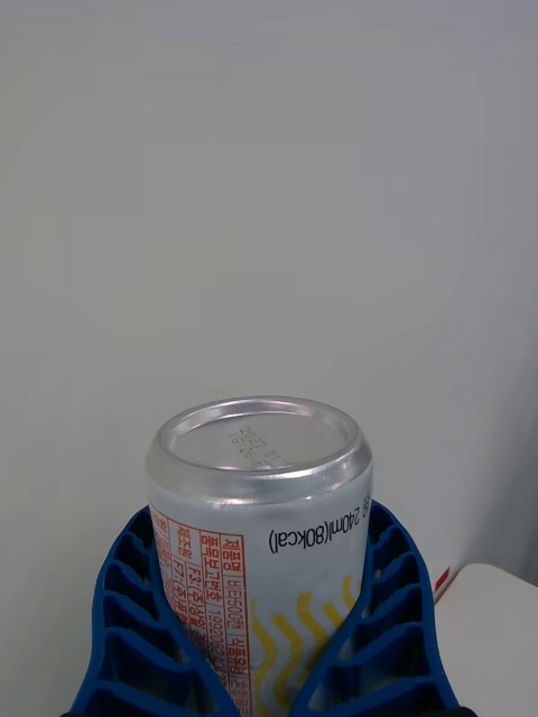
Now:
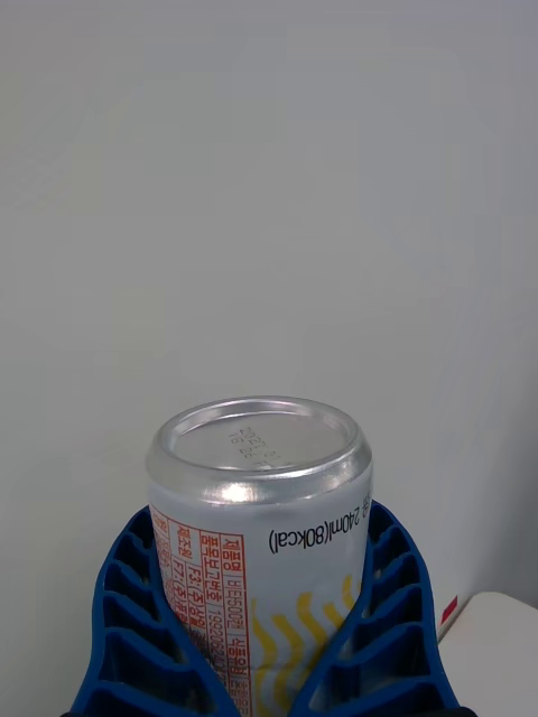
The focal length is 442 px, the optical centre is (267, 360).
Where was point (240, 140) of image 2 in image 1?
[273, 201]
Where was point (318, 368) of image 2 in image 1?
[335, 387]
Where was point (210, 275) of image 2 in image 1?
[248, 321]
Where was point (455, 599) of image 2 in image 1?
[447, 571]
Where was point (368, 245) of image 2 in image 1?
[380, 274]
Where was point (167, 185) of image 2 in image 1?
[214, 251]
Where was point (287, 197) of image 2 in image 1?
[312, 244]
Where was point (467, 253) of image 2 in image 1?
[469, 266]
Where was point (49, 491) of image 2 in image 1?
[125, 514]
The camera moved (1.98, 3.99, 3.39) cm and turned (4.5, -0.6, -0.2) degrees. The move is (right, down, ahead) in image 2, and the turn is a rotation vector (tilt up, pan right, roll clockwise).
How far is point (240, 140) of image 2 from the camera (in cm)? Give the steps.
Match in image 1: (273, 201)
Lens distortion: small
With the camera's turn undone = (273, 201) rotated by (-4.5, 0.6, 0.2) degrees = (278, 239)
Parallax in y = 239 - 140 = 99 px
Pixels from centre = 239 - 360 = -121 px
Depth = (focal length · move down - pixels from centre · move ahead) / parallax = (442 · 3.99 - (-121) · 3.39) / 99 = (1763.58 - (-410.19)) / 99 = 2173.77 / 99 = 22.0 cm
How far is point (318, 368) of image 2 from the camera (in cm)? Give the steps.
Match in image 1: (335, 387)
Lens distortion: small
With the camera's turn undone = (335, 387) rotated by (-4.5, 0.6, 0.2) degrees = (340, 422)
Parallax in y = 422 - 368 = 54 px
Pixels from centre = 422 - 360 = 62 px
Depth = (focal length · move down - pixels from centre · move ahead) / parallax = (442 · 3.99 - 62 · 3.39) / 54 = (1763.58 - 210.18) / 54 = 1553.4 / 54 = 28.8 cm
